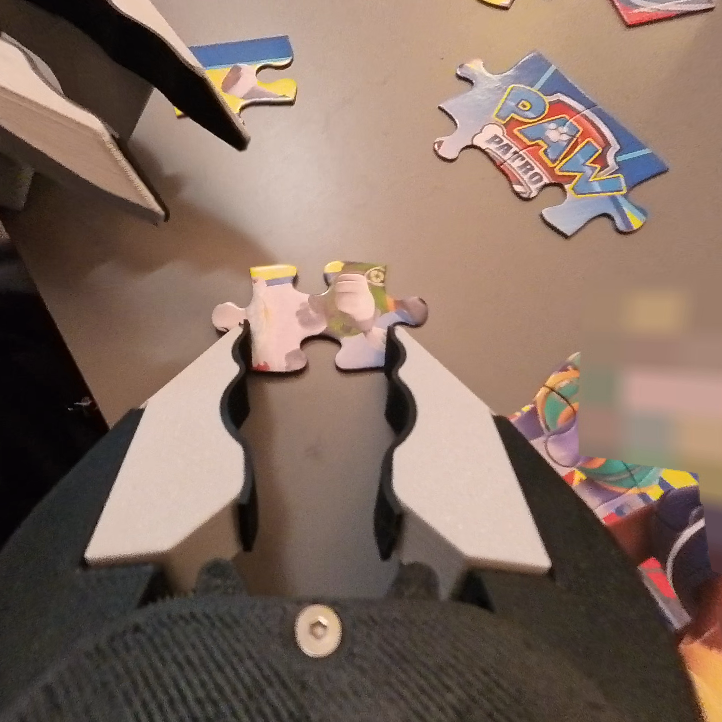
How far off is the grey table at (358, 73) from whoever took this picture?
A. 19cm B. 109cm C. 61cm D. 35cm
A
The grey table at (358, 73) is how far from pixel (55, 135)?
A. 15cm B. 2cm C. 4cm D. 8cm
A
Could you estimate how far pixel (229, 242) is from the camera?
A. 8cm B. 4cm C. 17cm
C
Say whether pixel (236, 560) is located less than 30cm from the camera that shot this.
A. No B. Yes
B
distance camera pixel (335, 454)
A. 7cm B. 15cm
B
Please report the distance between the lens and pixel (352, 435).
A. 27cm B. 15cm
B
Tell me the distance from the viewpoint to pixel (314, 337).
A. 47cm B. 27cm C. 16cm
C
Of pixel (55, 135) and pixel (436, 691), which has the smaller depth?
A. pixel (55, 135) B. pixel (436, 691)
B
